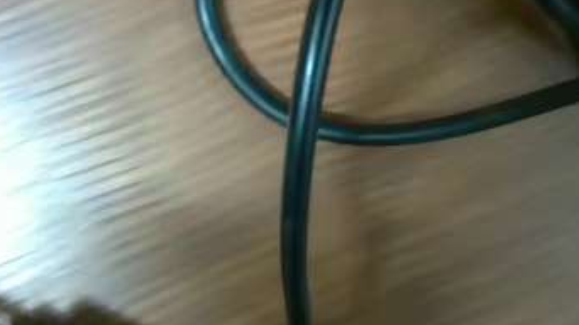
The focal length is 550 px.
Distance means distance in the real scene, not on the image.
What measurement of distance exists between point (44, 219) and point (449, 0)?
76mm

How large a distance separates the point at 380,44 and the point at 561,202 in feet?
0.15

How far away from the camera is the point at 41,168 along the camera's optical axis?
0.09 m

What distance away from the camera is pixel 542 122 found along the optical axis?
9.7 centimetres

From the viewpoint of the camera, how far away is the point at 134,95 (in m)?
0.09

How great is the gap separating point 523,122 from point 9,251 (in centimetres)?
9.1

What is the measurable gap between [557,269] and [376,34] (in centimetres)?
5.6

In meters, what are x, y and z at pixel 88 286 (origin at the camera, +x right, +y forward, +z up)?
(-0.034, 0.094, -0.021)

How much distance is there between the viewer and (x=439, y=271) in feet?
0.33

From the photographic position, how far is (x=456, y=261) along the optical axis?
0.325ft

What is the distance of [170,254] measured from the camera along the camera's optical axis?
9.4 cm

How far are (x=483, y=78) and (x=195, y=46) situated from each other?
4.9 cm

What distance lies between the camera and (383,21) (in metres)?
0.09

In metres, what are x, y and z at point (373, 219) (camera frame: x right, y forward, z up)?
(0.015, 0.096, -0.010)

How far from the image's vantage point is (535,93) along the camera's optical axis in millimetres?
93

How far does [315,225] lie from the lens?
9.6cm

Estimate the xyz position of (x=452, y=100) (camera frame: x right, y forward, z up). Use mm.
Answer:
(28, 94, 11)

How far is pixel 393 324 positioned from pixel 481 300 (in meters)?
0.02
